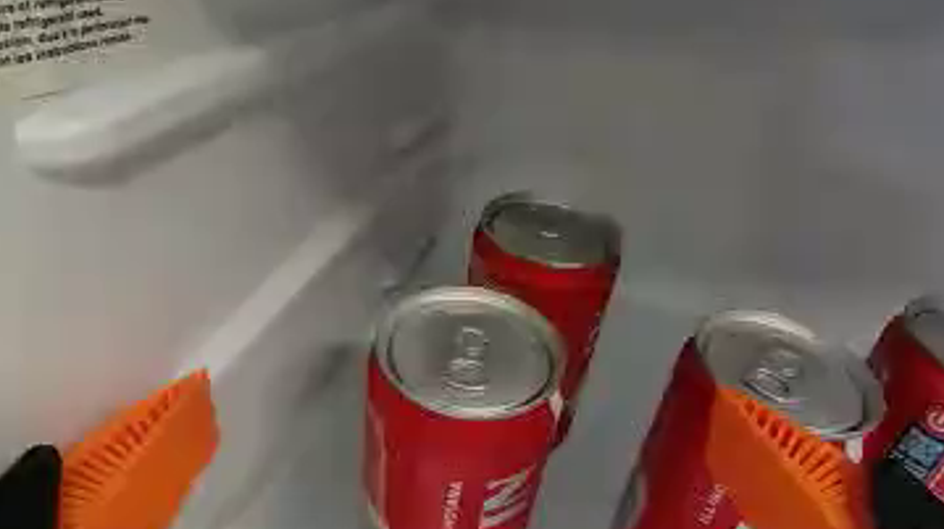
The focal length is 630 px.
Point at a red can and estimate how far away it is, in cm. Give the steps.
Position in the image: (469, 364)
Opposite edges: (364, 451), (542, 461)
Apparent span = √((542 − 364)² + (461 − 451)²) = 178 px
Physical span ≈ 5.1 cm
Depth = focal length × physical span / apparent span = 630 × 5.1 / 178 = 18.1 cm
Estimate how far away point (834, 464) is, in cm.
14.2
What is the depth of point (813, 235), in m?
0.355
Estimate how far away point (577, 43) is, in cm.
34.2
